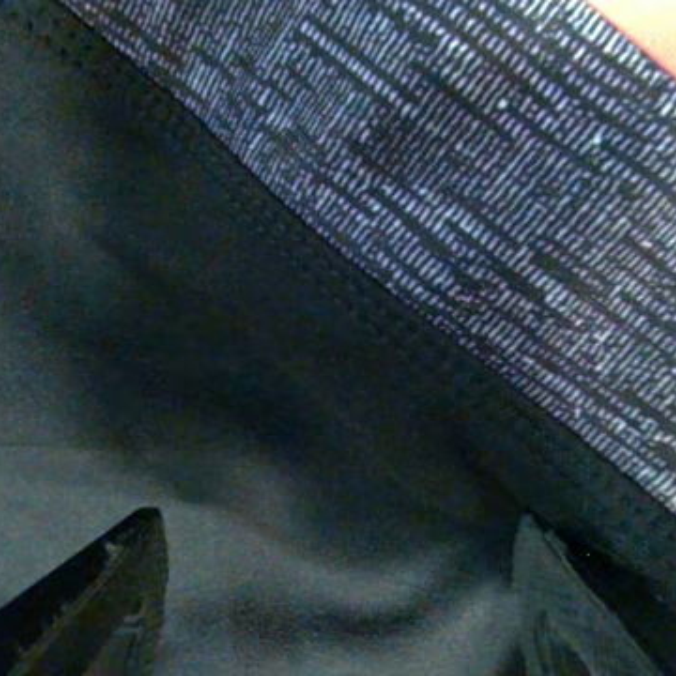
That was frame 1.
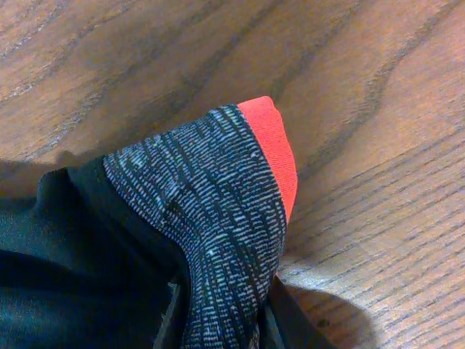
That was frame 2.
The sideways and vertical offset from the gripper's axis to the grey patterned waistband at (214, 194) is 1 millimeter left and 32 millimeters up.
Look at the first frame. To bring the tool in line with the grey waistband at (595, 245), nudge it right.
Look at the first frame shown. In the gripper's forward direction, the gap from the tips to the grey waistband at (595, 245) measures 8 millimeters.
